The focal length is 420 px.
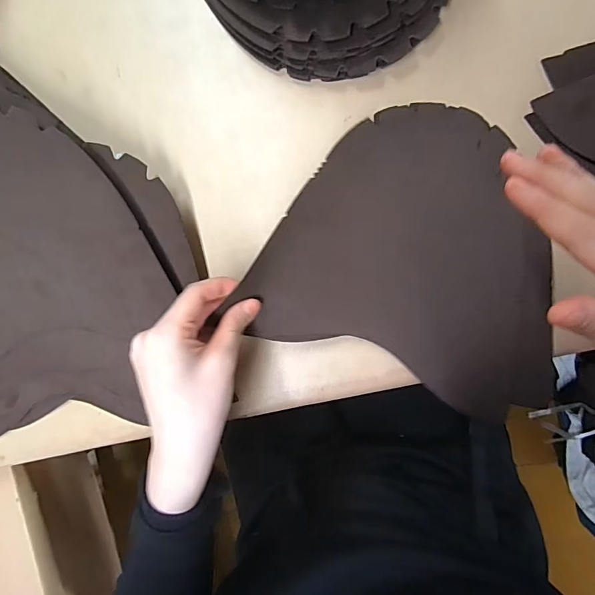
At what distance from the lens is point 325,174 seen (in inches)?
12.19

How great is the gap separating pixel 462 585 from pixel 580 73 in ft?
1.21

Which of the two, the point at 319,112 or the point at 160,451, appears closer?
the point at 160,451

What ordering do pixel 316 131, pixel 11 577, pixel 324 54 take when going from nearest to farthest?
pixel 324 54
pixel 316 131
pixel 11 577

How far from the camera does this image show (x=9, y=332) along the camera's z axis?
35.1 centimetres

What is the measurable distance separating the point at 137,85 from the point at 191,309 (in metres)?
0.23

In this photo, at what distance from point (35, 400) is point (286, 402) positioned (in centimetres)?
23.3

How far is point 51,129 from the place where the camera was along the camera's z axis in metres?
0.31

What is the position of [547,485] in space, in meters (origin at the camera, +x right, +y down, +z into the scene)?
(0.648, 0.489, 1.078)

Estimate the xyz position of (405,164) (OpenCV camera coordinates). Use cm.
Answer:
(8.2, -10.1, 31.5)

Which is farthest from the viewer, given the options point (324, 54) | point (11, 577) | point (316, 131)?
point (11, 577)

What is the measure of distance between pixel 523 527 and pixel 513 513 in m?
0.01

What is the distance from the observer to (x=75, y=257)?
0.33 meters

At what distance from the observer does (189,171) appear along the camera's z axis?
14.28 inches

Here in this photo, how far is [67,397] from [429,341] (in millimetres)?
326

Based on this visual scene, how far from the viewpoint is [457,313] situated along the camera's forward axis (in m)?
0.33

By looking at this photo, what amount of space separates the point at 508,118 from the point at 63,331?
15.57 inches

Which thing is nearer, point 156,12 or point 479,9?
point 479,9

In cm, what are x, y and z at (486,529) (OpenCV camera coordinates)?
(17.6, 21.6, 38.7)

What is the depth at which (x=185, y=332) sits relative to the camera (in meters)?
0.27

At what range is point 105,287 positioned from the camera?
334mm

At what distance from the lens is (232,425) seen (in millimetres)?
525
